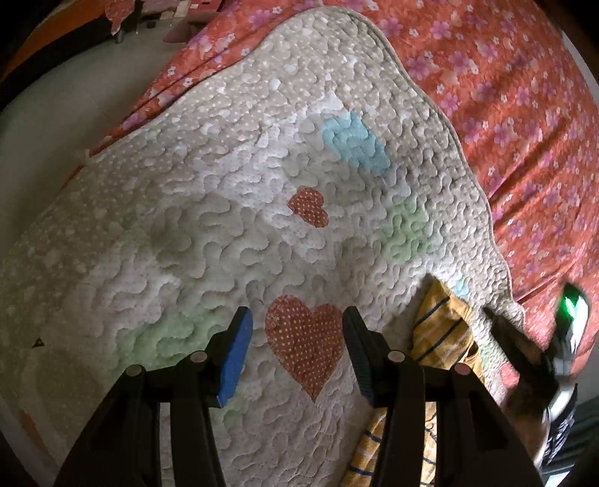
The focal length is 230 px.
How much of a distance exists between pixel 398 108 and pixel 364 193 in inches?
4.67

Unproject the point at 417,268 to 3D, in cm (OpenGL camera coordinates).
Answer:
(16.6, -2.3, -29.2)

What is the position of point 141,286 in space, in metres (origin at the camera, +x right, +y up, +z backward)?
(-0.109, -0.024, -0.133)

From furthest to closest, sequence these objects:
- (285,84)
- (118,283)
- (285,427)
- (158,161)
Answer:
(285,84), (158,161), (285,427), (118,283)

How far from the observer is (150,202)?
156 mm

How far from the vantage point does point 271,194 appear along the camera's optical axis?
0.701 ft

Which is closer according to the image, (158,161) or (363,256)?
(158,161)

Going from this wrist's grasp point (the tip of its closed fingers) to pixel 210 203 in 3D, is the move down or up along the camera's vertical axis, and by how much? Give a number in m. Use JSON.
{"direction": "up", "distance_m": 0.075}

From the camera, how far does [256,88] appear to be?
0.208 meters

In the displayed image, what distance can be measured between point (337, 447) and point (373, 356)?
0.544 ft

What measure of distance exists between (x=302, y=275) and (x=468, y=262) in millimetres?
284

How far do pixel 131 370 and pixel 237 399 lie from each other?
0.098 meters

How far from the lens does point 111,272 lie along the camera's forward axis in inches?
4.85

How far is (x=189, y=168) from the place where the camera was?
18.1 centimetres

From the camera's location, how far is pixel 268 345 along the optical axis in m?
0.167

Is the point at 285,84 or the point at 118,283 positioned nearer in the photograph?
the point at 118,283

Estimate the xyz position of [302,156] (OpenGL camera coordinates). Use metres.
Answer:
(0.005, 0.103, -0.236)

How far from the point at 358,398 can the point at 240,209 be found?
21.9 cm

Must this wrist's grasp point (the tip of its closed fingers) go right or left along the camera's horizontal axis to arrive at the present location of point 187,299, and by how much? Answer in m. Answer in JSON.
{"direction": "left", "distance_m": 0.077}

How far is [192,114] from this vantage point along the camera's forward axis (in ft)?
0.628

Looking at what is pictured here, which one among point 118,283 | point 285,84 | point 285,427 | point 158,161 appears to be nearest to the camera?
point 118,283

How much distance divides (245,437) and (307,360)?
0.279 feet

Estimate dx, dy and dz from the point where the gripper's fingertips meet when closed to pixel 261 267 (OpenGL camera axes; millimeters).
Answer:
(-30, 22, -57)

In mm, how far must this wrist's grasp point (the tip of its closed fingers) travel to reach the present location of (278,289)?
61

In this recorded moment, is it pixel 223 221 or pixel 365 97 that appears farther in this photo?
pixel 365 97

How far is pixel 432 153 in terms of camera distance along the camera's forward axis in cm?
23.6

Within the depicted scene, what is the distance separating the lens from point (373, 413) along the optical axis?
197 mm
